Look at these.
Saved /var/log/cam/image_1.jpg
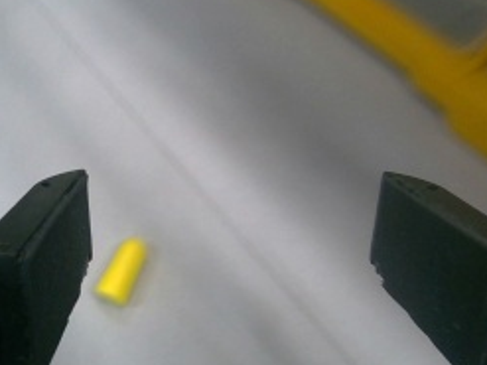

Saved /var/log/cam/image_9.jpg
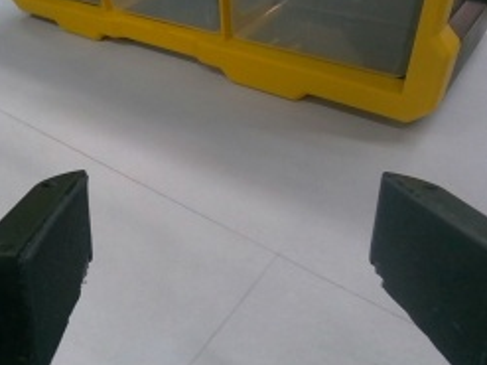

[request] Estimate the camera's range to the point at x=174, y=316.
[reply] 0.171m.
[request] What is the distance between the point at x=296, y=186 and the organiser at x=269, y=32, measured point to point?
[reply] 0.106m.
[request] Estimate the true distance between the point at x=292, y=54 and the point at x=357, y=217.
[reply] 0.114m.
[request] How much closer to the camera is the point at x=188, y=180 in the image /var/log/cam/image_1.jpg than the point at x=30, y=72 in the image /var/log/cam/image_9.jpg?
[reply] 0.140m.
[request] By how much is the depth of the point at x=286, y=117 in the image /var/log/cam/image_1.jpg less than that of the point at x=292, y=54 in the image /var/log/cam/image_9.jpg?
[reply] 0.061m.
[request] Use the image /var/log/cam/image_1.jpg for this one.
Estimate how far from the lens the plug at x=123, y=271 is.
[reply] 0.151m.
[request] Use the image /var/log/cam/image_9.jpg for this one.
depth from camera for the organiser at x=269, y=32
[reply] 0.269m.
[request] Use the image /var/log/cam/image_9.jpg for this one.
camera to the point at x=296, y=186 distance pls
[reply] 0.223m.
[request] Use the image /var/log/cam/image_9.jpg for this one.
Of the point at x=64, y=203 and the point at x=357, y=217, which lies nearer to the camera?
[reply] The point at x=64, y=203.
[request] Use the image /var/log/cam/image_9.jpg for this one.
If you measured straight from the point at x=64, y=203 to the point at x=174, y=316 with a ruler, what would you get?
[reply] 0.104m.
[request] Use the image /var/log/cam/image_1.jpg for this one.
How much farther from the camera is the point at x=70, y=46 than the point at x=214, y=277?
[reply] 0.052m.
